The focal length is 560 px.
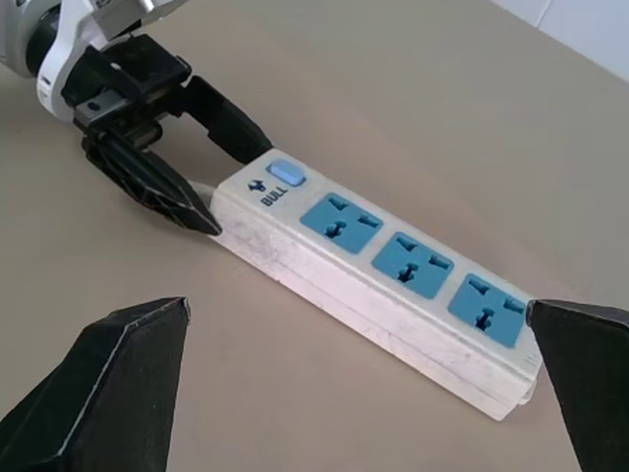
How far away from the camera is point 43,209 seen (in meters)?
0.284

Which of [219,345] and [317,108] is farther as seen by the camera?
[317,108]

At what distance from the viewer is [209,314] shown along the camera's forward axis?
26.9cm

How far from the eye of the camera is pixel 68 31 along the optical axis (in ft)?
0.915

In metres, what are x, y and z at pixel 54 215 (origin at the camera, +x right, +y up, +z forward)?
(-0.133, 0.010, 0.284)

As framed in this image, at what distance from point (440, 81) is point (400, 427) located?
14.59 inches

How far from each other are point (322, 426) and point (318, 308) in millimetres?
66

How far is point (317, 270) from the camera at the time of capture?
277 mm

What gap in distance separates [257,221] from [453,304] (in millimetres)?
104

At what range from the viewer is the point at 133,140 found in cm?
30.5

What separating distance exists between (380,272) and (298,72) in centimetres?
25.2

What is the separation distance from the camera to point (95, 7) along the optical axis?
271 mm

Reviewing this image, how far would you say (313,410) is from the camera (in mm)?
247

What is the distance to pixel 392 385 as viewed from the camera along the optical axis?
268mm

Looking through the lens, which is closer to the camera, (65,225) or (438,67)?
(65,225)

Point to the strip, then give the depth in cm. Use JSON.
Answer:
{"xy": [379, 272], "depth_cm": 27.0}

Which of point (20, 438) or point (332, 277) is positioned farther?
point (332, 277)

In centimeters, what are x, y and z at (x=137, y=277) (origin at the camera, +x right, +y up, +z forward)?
(-8.6, -2.0, 27.2)
